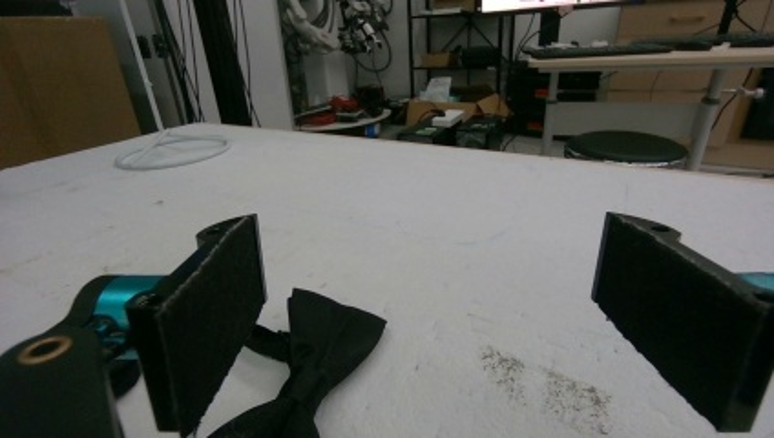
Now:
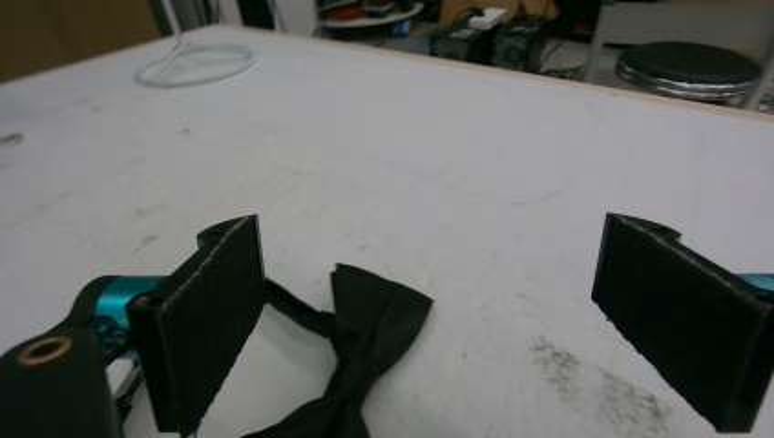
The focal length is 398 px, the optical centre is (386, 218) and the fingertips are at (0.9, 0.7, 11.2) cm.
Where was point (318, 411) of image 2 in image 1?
[269, 413]
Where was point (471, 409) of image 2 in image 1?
[423, 413]
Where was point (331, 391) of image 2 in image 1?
[282, 394]
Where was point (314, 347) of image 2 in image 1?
[271, 371]
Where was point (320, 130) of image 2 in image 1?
[288, 196]
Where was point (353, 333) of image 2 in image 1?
[306, 345]
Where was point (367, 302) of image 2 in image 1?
[321, 319]
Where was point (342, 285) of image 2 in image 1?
[297, 306]
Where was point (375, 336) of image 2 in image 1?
[327, 347]
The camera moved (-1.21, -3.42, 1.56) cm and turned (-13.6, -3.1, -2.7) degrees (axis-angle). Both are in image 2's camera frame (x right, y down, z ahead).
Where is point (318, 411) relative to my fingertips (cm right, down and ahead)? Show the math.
In image 1: (269, 413)
Lens distortion: small
Without the rotation = (269, 413) rotated by (13.6, 3.1, 2.7) degrees = (294, 300)
Shift in y = 300 - 411 = -111 px
Pixels from centre = 300 - 218 = 82 px
Depth = (focal length * move down - pixels from centre * move ahead) / shift = (398 * (-3.42) - 82 * 1.56) / (-111) = (-1361.16 - 127.92) / (-111) = -1489.08 / (-111) = 13.4 cm
Right of the camera = (x - centre x) * depth / focal length = (318 - 386) * 13.4 / 398 = -2.3 cm
Down from the camera = (y - centre y) * depth / focal length = (411 - 218) * 13.4 / 398 = 6.5 cm
Offset = (right, down, depth) - fingertips = (-2.3, 6.5, 13.4) - (0.9, 0.7, 11.2) = (-3.2, 5.8, 2.2) cm
Would closing now pinch that exact spot? no
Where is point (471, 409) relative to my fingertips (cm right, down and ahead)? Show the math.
In image 1: (423, 413)
Lens distortion: small
Without the rotation = (423, 413) rotated by (13.6, 3.1, 2.7) degrees = (435, 309)
Shift in y = 309 - 409 = -100 px
Pixels from centre = 309 - 218 = 91 px
Depth = (focal length * move down - pixels from centre * move ahead) / shift = (398 * (-3.42) - 91 * 1.56) / (-100) = (-1361.16 - 141.96) / (-100) = -1503.12 / (-100) = 15.0 cm
Right of the camera = (x - centre x) * depth / focal length = (471 - 386) * 15.0 / 398 = 3.2 cm
Down from the camera = (y - centre y) * depth / focal length = (409 - 218) * 15.0 / 398 = 7.2 cm
Offset = (right, down, depth) - fingertips = (3.2, 7.2, 15.0) - (0.9, 0.7, 11.2) = (2.3, 6.5, 3.8) cm
Would closing now pinch that exact spot? no
